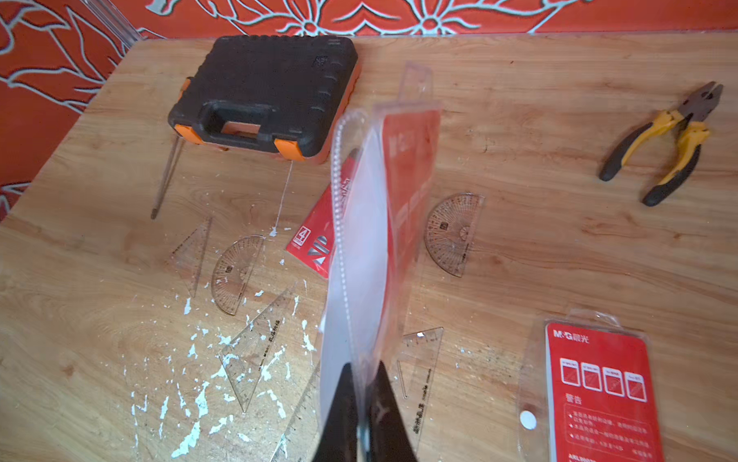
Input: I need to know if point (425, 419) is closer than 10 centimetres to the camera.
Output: Nope
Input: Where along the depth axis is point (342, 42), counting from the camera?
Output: 40.2 centimetres
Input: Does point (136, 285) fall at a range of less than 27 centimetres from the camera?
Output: Nope
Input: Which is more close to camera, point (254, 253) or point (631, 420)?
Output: Point (631, 420)
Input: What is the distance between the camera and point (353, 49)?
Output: 40.6 centimetres
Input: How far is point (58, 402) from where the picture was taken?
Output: 34.5 centimetres
